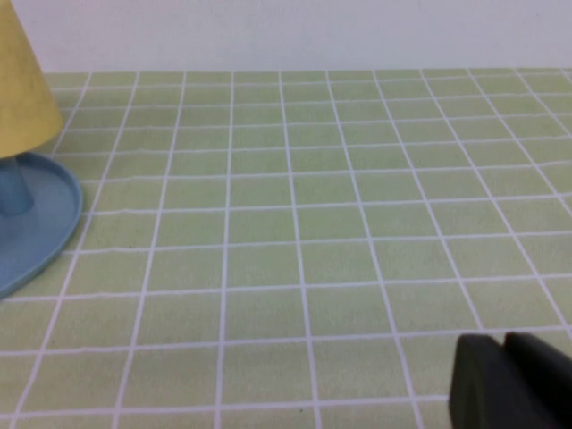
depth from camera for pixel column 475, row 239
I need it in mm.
~394 mm
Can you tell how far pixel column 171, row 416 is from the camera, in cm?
~28.5 cm
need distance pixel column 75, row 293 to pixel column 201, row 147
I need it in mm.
~185 mm
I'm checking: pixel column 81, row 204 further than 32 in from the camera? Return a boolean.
false
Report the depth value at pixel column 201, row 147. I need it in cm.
~48.3 cm
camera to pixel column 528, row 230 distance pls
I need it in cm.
~40.2 cm
